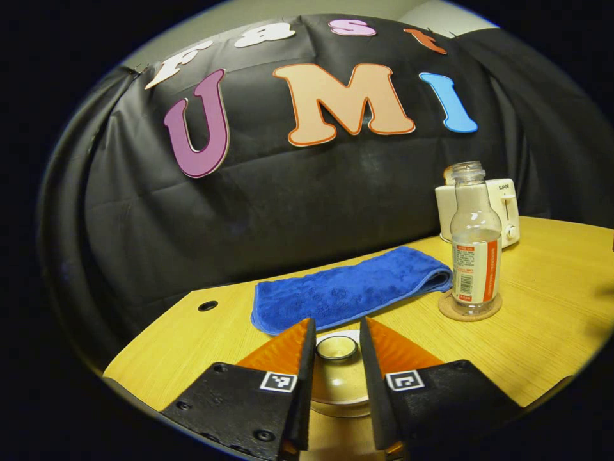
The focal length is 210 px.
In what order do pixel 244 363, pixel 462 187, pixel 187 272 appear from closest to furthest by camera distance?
pixel 244 363 < pixel 462 187 < pixel 187 272

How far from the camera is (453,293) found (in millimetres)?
187

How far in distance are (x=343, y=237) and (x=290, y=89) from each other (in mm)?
464

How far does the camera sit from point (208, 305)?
0.415 meters

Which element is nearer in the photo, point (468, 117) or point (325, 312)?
point (325, 312)

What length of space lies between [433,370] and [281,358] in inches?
2.97

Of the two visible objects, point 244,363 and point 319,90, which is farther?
point 319,90

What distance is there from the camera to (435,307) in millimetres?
216

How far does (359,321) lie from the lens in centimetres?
24.0

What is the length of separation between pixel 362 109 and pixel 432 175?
27.4 centimetres

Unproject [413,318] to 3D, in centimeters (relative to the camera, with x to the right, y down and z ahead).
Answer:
(12.8, 12.6, 21.1)

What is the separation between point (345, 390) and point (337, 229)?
16.78 inches

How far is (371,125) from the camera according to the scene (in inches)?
17.05

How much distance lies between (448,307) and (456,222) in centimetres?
12.9

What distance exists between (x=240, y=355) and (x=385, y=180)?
1.663 ft

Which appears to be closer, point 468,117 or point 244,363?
point 244,363

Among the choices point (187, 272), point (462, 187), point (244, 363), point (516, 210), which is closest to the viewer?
point (244, 363)

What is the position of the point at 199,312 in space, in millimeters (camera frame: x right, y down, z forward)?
(-247, 199, 377)

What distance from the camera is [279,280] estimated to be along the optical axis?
40.1 centimetres

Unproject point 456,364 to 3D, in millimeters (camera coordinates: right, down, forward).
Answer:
(59, 65, 51)

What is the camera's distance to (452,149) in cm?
44.4

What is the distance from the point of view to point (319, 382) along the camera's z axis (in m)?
0.140

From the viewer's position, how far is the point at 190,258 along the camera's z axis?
0.529m
